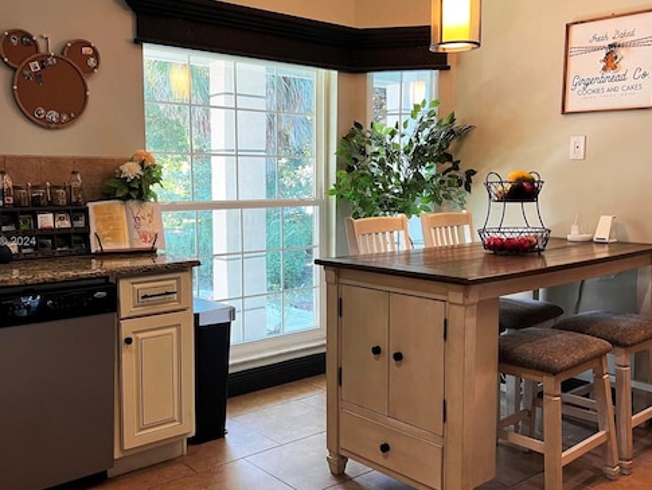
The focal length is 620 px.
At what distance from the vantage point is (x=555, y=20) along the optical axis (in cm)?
336

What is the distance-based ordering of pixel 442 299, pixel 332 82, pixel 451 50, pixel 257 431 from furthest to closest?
pixel 332 82 → pixel 257 431 → pixel 451 50 → pixel 442 299

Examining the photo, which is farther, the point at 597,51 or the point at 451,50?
the point at 597,51

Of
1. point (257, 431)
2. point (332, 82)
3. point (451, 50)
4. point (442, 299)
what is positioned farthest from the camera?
point (332, 82)

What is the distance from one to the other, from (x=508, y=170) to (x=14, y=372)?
9.02 feet

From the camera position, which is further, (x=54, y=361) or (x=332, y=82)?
(x=332, y=82)

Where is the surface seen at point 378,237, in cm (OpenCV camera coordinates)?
(25, -4, 301)

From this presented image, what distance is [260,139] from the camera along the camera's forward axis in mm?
3633

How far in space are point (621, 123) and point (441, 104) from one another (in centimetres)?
105

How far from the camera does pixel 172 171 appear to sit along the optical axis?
3275 mm

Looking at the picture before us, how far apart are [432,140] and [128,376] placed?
2.20 metres

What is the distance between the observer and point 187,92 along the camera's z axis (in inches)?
130

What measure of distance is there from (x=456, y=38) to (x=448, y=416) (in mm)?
1438

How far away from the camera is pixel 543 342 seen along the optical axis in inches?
93.3

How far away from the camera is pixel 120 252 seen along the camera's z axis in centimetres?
277

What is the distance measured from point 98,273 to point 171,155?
3.57 ft

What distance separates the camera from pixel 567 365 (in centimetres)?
224

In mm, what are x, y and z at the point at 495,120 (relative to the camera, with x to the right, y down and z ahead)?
(975, -719, 3651)

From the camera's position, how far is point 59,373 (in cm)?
227

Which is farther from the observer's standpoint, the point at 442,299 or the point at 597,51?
the point at 597,51

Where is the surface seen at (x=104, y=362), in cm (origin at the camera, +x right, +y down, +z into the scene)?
(-86, 46, 238)

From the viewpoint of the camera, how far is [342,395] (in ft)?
8.26

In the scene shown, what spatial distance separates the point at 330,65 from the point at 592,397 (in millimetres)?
2336
